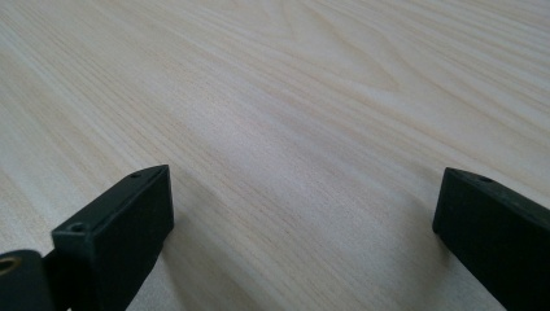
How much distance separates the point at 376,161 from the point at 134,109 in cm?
10.4

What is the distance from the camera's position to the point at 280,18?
0.488 ft

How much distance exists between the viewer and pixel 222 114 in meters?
0.12

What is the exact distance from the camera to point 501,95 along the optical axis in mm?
125

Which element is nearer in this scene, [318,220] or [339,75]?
[318,220]

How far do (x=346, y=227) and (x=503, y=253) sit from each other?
45 millimetres

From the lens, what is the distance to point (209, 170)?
10.9cm

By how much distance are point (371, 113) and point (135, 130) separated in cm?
10.0

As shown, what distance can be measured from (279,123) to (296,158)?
0.058 ft

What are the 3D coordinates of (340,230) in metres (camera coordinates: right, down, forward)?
(0.023, 0.026, 0.098)

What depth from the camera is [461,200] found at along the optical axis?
2.90 inches

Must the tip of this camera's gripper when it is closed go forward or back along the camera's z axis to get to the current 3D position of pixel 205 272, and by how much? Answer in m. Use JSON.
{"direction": "back", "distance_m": 0.021}

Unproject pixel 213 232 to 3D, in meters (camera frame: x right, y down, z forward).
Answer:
(-0.021, 0.027, 0.098)

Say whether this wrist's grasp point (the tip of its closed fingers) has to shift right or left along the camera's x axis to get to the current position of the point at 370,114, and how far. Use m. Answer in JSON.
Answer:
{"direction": "right", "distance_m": 0.032}

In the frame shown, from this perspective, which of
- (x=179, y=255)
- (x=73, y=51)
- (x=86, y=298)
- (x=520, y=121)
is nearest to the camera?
(x=86, y=298)

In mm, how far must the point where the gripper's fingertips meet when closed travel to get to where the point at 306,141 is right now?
13

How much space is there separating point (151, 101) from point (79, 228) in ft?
0.26

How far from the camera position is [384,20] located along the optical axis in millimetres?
148

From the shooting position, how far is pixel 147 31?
145mm

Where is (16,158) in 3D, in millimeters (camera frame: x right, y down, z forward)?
(-103, 1, 112)

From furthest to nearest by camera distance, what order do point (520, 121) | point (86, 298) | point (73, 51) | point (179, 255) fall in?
point (73, 51) → point (520, 121) → point (179, 255) → point (86, 298)

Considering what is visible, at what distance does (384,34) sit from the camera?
143mm

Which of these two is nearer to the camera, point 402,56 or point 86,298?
point 86,298

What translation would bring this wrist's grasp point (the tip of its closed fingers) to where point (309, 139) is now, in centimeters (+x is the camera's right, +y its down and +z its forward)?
(0.5, -1.3, 0.2)

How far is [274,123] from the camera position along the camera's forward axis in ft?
0.39

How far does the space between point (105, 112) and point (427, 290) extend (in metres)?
0.14
